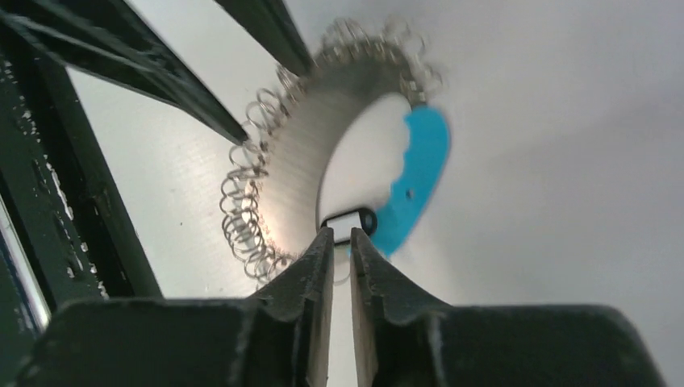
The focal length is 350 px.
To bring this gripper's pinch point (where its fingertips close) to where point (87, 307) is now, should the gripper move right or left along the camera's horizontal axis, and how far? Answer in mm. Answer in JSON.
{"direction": "left", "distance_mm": 23}

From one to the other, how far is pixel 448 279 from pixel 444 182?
0.067 m

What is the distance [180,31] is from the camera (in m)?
0.256

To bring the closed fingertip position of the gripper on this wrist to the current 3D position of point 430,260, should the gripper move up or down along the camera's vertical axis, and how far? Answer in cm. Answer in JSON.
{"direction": "down", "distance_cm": 2.8}

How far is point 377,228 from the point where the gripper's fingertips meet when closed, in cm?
9.5

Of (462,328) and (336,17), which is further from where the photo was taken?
(336,17)

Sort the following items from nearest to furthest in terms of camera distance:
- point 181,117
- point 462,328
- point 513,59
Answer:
1. point 462,328
2. point 513,59
3. point 181,117

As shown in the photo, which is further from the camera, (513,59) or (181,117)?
(181,117)

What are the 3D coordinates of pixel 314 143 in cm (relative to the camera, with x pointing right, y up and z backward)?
(-2.1, 3.5, -24.6)

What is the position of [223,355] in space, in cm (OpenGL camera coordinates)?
(-1.1, -1.5, -3.1)

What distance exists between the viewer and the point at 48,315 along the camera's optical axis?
0.261 metres

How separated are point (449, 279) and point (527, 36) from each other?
17.4cm

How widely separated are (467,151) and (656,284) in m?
0.150

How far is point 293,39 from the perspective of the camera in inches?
5.14

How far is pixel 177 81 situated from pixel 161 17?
19.4 cm

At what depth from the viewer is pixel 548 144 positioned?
0.232 m

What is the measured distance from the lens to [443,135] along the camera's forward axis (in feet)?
0.780

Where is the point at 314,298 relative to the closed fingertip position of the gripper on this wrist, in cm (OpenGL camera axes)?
(-0.5, -0.6, 7.2)

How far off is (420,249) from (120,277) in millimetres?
232

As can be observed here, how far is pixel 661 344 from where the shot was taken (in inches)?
8.86

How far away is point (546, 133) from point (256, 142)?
201 millimetres

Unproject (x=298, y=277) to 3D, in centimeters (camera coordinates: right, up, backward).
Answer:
(-1.2, -2.2, -9.0)

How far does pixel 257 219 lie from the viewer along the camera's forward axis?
0.820 feet

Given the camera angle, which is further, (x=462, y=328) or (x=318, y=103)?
(x=318, y=103)

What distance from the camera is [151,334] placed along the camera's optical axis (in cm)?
3.2

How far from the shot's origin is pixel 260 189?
0.250m

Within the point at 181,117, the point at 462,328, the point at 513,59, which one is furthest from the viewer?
the point at 181,117
